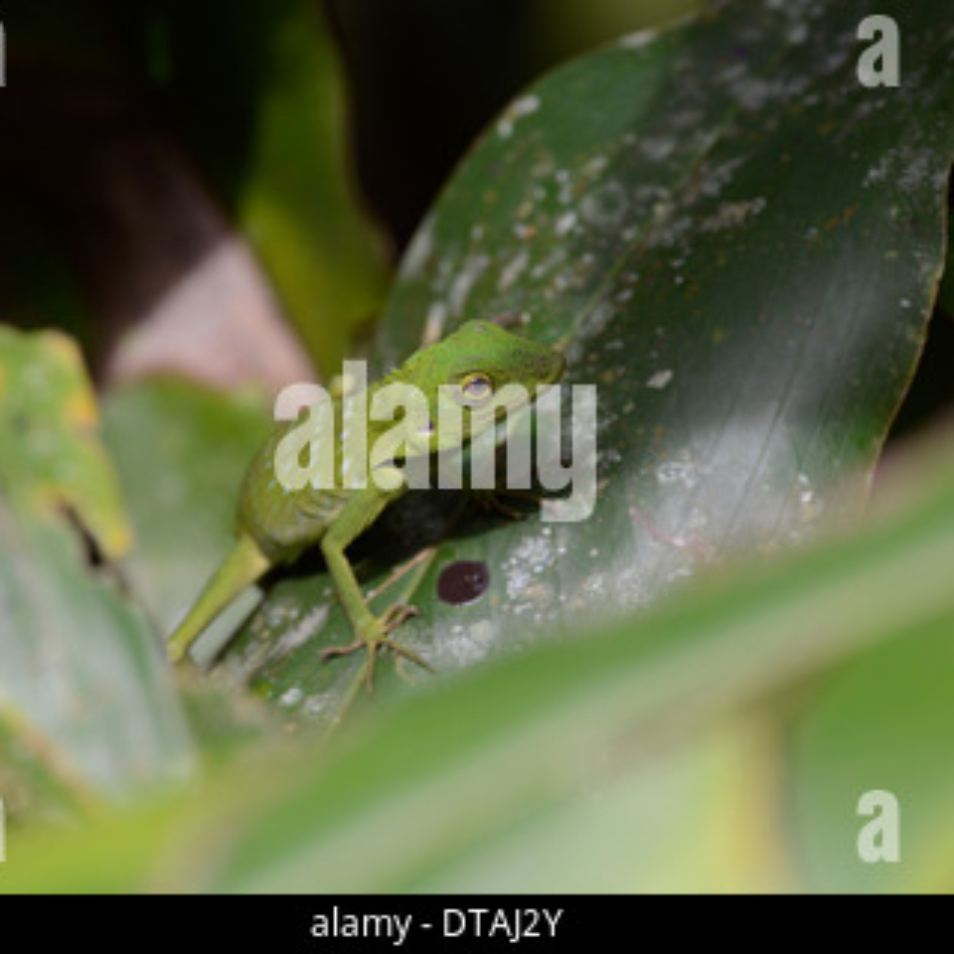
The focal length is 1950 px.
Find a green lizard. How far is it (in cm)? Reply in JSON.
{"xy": [365, 502], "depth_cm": 24.6}
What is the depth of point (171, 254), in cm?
27.6
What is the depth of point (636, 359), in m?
0.221
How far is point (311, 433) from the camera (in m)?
0.251
